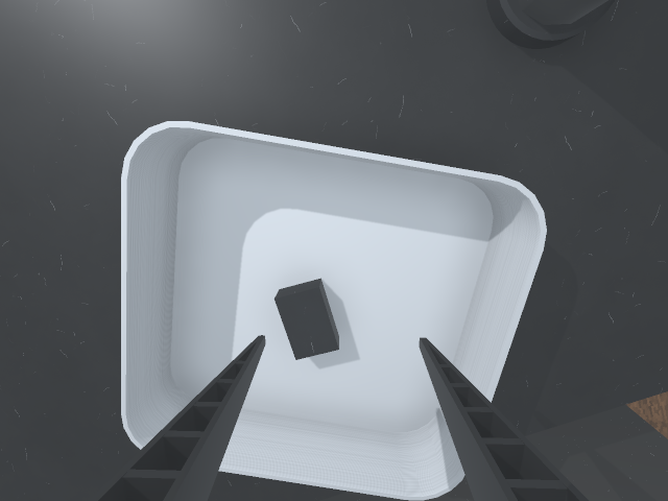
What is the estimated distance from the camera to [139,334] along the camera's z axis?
0.835 feet

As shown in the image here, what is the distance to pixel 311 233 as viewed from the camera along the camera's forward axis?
28.4 centimetres

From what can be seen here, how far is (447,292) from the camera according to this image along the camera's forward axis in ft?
0.968

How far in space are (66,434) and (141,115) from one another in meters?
0.354

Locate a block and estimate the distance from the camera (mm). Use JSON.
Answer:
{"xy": [307, 318], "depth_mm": 280}

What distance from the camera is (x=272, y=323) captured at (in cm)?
30.7

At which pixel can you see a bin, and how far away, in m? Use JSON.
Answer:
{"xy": [373, 271], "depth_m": 0.292}

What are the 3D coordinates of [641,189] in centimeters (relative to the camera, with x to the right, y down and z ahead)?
(26.3, -5.2, 27.1)

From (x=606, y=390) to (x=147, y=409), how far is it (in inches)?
17.42

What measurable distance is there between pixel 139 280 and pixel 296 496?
305 mm

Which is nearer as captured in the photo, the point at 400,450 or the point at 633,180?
the point at 633,180

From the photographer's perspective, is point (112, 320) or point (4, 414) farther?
point (4, 414)

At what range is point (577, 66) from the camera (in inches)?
9.82

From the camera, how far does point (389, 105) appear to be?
26.0cm

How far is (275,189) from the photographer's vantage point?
0.904ft

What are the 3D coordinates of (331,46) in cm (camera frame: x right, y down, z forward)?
(-0.2, -16.1, 25.0)

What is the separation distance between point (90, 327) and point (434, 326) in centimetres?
34.0

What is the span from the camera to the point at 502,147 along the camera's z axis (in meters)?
0.266

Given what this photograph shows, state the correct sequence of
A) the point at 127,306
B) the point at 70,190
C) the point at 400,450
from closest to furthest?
the point at 127,306 < the point at 70,190 < the point at 400,450
